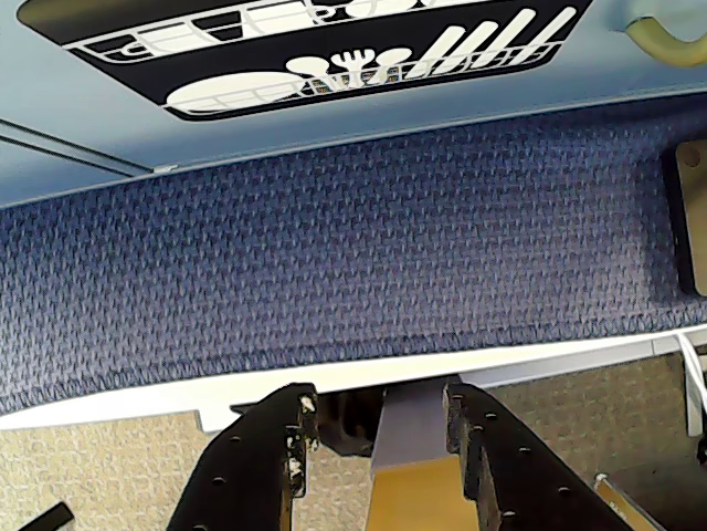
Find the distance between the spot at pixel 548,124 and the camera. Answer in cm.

about 31.7 centimetres

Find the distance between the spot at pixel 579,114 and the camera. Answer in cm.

about 31.7 centimetres

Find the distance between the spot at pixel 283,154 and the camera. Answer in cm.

about 31.7 centimetres

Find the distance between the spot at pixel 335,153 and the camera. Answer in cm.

about 31.8 centimetres

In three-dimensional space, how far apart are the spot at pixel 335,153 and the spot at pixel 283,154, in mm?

about 23 millimetres

